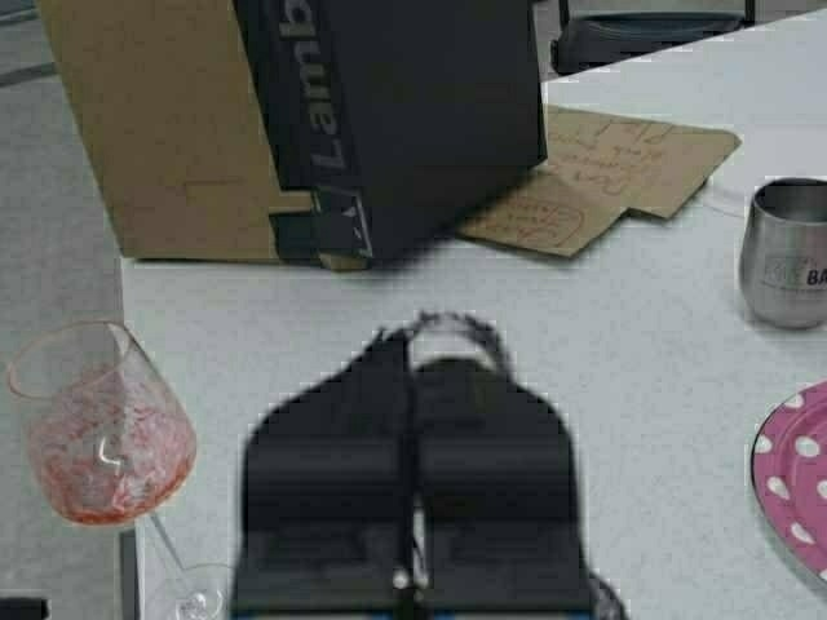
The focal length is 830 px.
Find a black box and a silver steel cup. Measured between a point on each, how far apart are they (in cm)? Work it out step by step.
Black box: pixel (387, 115), depth ≈ 70.9 cm
Silver steel cup: pixel (786, 252), depth ≈ 61.5 cm
Offset in the image plane ≈ 32.9 cm
Depth offset = 70.9 - 61.5 = 9.4 cm
Distance = √(offset in the image plane² + depth offset²) = √(32.9² + 9.4²) = 34.2 cm
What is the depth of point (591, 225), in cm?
79.6
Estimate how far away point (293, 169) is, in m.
0.75
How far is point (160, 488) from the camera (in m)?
0.41
